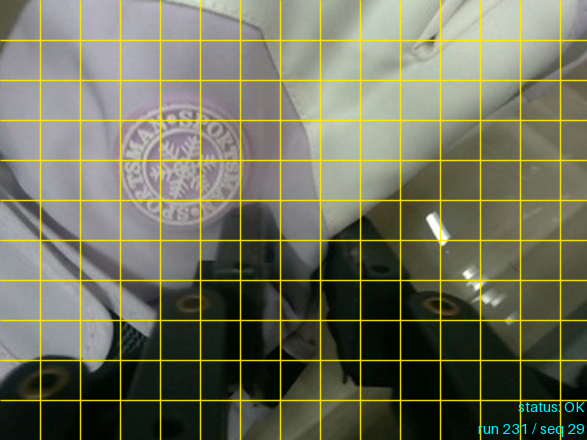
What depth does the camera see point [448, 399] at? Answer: Approx. 2.2 inches
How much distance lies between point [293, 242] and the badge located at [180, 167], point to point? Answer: Approx. 1.2 inches
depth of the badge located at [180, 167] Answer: Approx. 3.3 inches
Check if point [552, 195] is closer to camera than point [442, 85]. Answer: No
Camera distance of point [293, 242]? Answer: Approx. 3.7 inches
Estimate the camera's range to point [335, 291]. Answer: Approx. 3.5 inches
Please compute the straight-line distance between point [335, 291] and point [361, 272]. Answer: Approx. 0.5 inches
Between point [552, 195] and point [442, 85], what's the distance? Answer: Approx. 4.0 inches
